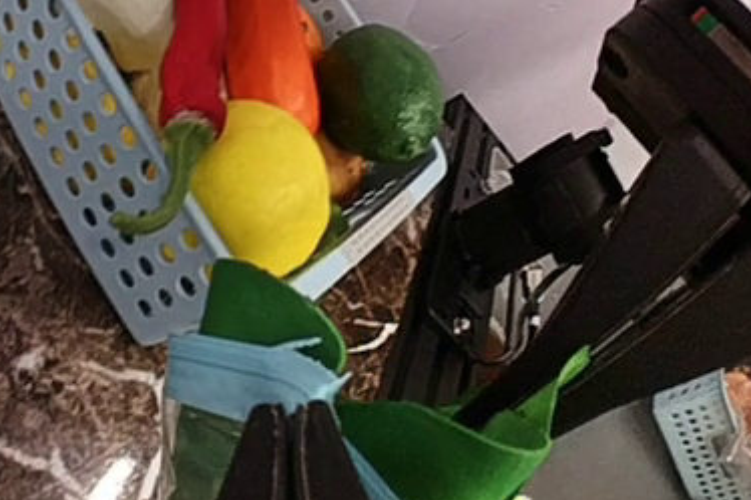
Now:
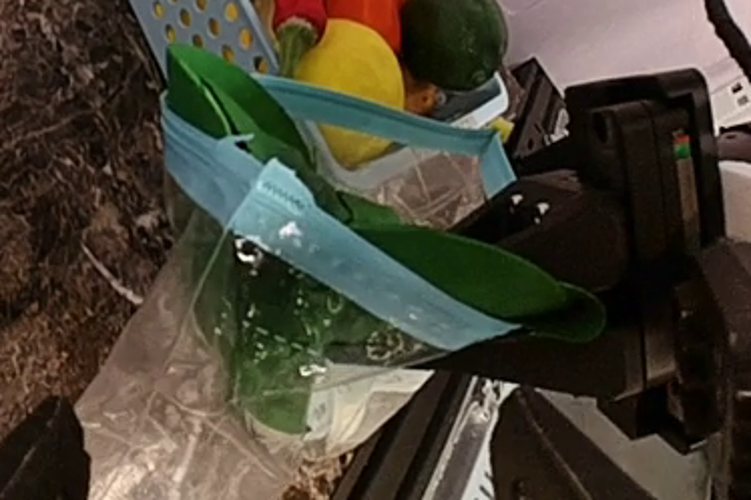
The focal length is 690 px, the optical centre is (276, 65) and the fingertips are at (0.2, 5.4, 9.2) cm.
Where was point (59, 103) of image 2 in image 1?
out of view
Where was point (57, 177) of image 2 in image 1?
out of view
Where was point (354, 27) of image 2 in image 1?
[261, 109]
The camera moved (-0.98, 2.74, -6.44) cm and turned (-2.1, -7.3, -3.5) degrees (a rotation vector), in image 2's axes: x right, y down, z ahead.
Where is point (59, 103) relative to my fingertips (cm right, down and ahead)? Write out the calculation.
In image 1: out of view, so can't triangulate
Estimated depth: about 32.1 cm
Right of the camera: about -10.4 cm
Down from the camera: about 1.8 cm
From the fingertips = (right, down, depth) - fingertips = (-10.4, 1.8, 32.1) - (0.2, 5.4, 9.2) = (-10.6, -3.6, 22.9) cm
Between the fingers? no
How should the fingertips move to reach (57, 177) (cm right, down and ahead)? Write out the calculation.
In image 1: out of view, so can't triangulate
Estimated depth: about 30.2 cm
Right of the camera: about -10.0 cm
Down from the camera: about 5.1 cm
From the fingertips = (right, down, depth) - fingertips = (-10.0, 5.1, 30.2) - (0.2, 5.4, 9.2) = (-10.2, -0.3, 21.0) cm
Between the fingers? no
